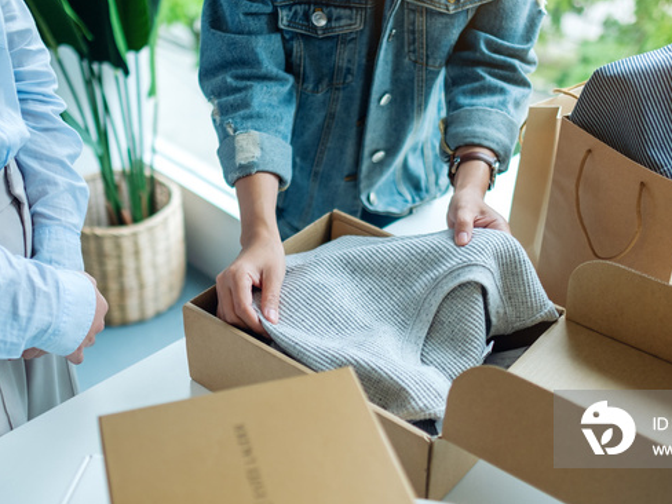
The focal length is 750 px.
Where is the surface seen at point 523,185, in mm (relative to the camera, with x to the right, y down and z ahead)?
(252, -90, 999)

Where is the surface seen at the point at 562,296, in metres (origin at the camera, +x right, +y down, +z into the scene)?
(0.29, 0.06, 0.96)

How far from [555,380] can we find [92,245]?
1635 mm

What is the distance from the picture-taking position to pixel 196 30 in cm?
289

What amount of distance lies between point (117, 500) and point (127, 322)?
6.18 feet

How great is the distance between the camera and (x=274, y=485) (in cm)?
45

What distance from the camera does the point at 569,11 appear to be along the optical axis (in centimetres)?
265

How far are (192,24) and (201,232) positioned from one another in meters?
0.94

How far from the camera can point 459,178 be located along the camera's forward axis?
1044mm

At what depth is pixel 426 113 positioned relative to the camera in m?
1.21

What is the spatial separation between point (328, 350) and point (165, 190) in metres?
1.65

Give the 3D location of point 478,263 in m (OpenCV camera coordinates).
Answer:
(0.15, 0.01, 0.79)

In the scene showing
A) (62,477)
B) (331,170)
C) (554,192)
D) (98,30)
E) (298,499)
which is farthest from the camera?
(98,30)

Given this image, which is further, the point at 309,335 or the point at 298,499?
the point at 309,335

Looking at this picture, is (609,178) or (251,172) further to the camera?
(251,172)

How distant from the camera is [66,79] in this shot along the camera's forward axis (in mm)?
1921

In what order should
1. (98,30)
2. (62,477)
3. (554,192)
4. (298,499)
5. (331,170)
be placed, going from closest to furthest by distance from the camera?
(298,499), (62,477), (554,192), (331,170), (98,30)

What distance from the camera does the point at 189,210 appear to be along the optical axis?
2458 millimetres

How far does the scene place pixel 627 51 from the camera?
262 cm

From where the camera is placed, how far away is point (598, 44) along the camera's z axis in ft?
8.82

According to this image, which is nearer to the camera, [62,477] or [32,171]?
[62,477]

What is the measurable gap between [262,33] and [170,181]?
1358mm

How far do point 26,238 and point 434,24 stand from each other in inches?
25.2
